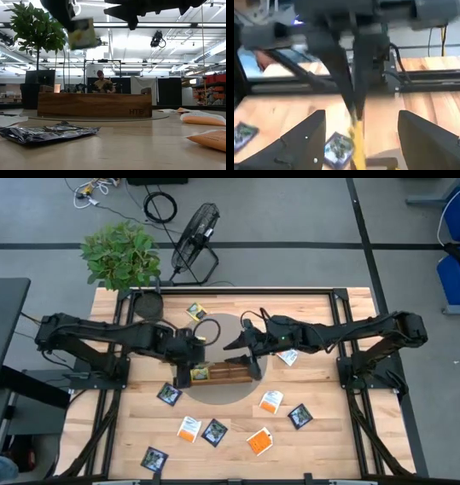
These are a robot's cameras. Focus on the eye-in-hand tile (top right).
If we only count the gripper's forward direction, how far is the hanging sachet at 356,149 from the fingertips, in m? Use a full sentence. To be level with the hanging sachet at 356,149, the gripper must still advance 0.052 metres.
